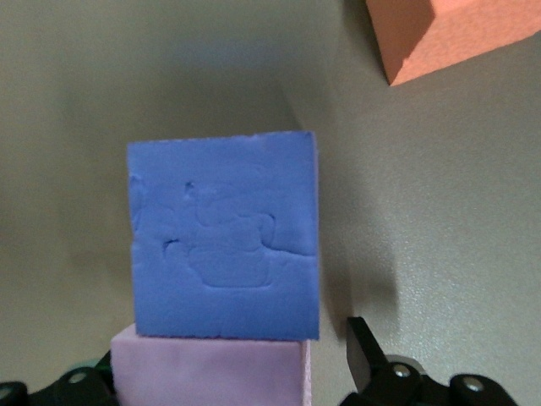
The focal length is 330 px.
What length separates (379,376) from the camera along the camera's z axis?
4.01 inches

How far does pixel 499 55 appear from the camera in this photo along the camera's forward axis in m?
0.138

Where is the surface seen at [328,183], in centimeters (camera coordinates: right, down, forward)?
(2.6, -0.9, 15.1)

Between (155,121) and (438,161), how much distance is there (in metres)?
0.134

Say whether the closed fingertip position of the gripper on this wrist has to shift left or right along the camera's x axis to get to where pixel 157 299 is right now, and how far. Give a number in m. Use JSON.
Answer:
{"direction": "left", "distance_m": 0.024}

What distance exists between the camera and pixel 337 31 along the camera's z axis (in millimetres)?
148

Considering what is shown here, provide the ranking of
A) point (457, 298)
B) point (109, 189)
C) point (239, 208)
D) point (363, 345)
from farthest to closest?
point (109, 189) > point (457, 298) > point (363, 345) > point (239, 208)

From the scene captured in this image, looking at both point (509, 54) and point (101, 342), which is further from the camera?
point (101, 342)

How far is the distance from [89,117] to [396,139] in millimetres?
152

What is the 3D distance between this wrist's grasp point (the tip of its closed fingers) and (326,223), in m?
0.063

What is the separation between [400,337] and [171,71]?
0.547ft

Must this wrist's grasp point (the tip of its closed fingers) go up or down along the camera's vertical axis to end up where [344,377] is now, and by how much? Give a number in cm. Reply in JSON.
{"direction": "down", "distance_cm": 2.2}

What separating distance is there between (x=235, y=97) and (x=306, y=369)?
0.393 ft

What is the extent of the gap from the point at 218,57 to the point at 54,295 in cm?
15.2

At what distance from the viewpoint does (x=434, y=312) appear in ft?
0.479

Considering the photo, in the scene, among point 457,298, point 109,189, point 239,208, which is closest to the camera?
point 239,208

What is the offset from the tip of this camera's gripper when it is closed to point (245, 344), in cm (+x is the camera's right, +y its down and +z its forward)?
(0.3, -1.8, -6.8)

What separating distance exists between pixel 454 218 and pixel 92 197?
176mm

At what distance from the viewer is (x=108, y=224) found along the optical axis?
0.168 meters

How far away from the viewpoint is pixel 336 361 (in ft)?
0.502

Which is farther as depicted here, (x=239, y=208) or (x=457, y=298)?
(x=457, y=298)

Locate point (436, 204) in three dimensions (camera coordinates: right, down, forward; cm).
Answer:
(7.3, 0.0, 14.4)

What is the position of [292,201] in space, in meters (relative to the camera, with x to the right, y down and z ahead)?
(0.006, -0.001, 0.093)

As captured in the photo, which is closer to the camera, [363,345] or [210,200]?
[210,200]

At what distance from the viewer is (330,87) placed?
0.149 m

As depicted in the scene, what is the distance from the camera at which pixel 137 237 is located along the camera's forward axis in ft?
0.327

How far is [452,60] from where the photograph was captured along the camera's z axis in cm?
13.5
